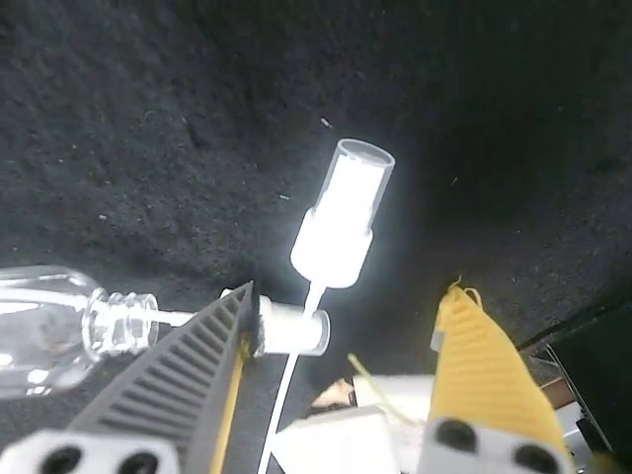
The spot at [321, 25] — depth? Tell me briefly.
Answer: 12.3 centimetres.
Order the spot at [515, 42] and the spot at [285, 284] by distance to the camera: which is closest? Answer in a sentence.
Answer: The spot at [515, 42] is closer.
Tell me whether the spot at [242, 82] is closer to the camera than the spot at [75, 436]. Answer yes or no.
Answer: No.
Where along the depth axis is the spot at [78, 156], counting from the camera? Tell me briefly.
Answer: 14.1 centimetres or so.
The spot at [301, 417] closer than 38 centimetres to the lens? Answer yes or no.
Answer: Yes.
